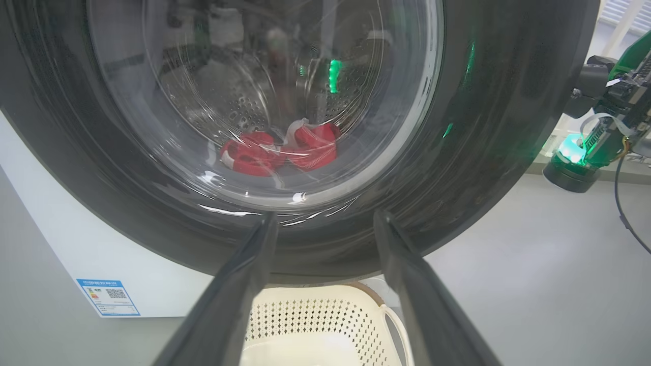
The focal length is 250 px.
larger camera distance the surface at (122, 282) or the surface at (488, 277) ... the surface at (488, 277)
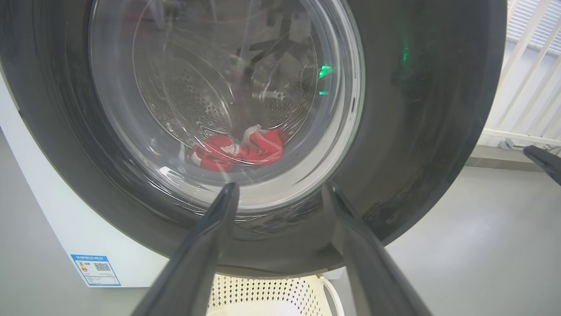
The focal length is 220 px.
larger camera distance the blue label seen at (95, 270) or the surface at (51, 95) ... the blue label seen at (95, 270)
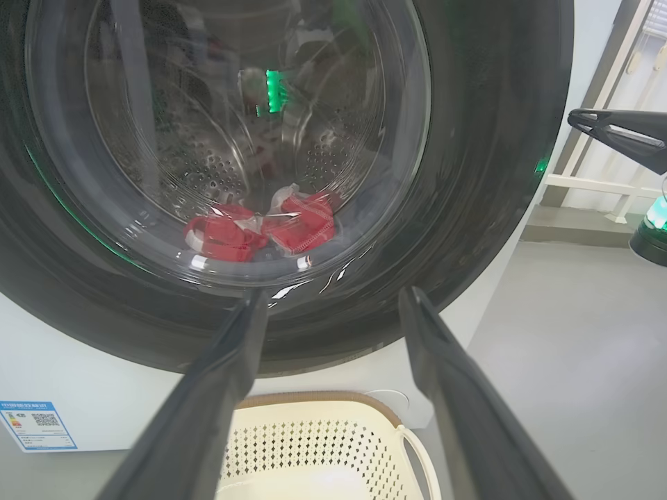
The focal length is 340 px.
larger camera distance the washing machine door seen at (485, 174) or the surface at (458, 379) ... the washing machine door seen at (485, 174)
